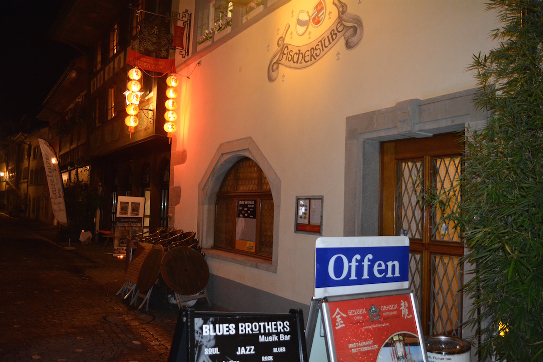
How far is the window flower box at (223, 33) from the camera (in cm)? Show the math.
Edge pixels: (213, 38), (231, 28)
Real span ≈ 40.7 cm
Span in pixels = √((231 − 213)² + (38 − 28)²) = 21 px
Focal length ≈ 470 px
Depth = focal length × real span ÷ span in pixels = 470 × 40.7 ÷ 21 = 910.9 cm
